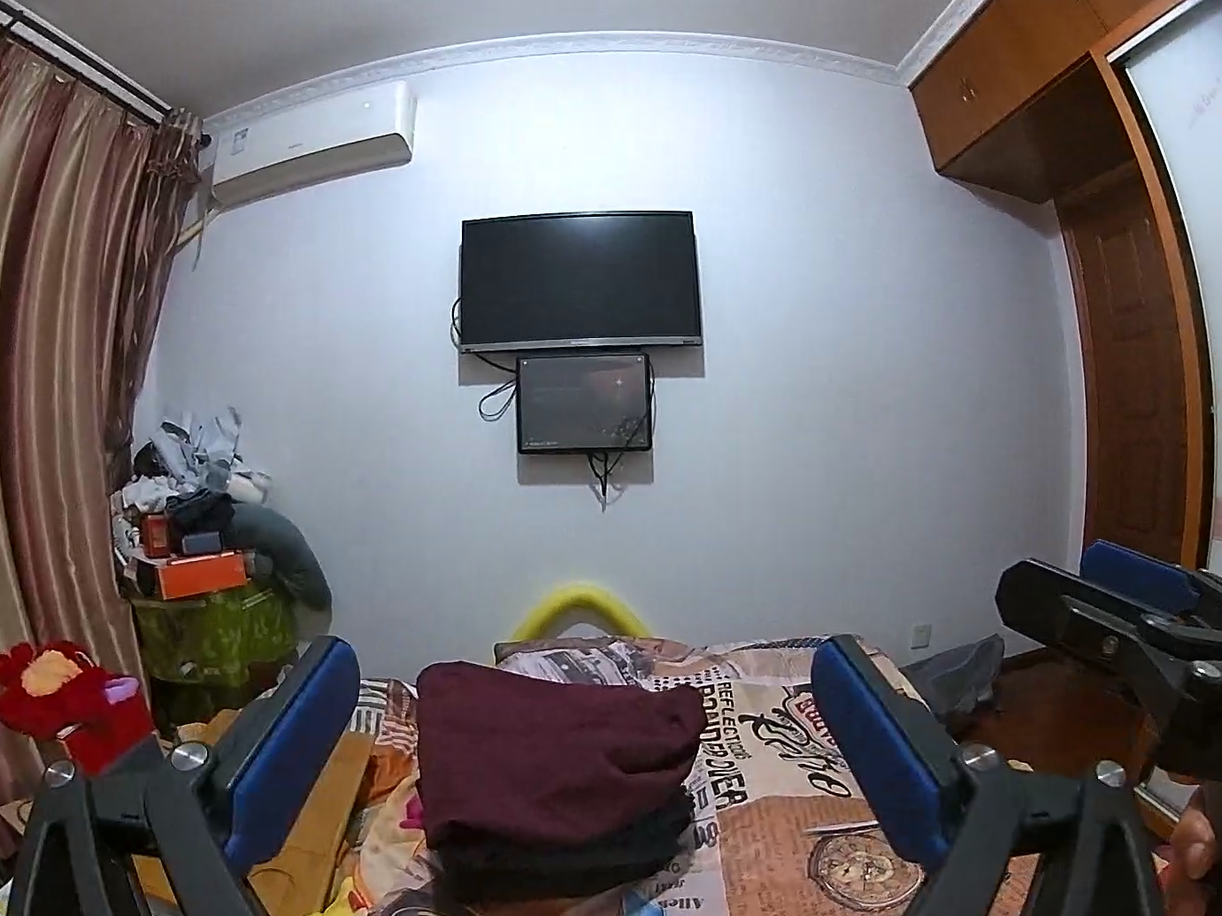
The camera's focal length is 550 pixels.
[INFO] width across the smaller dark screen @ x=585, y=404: 38.6 cm
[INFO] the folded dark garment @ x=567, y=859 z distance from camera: 42.2 cm
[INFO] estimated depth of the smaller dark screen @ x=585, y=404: 157.5 cm
